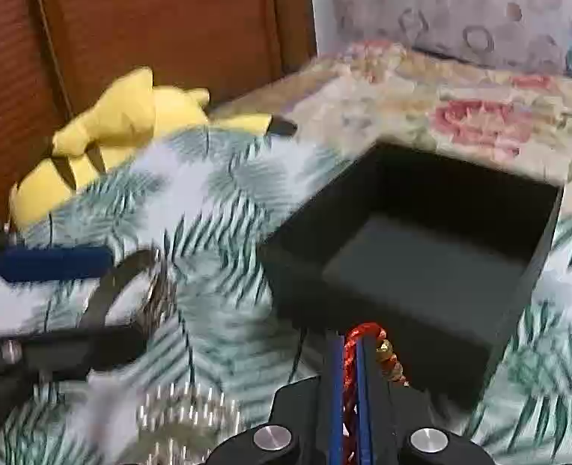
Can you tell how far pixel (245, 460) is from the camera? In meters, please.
The depth is 0.075 m.
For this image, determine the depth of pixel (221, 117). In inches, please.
Estimated at 42.0 in.
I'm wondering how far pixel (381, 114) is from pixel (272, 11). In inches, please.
Roughly 20.8 in.
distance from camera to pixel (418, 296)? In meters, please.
Depth: 0.263 m.
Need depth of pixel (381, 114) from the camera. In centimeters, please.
Approximately 113.2 cm.
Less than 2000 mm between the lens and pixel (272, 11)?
Yes.
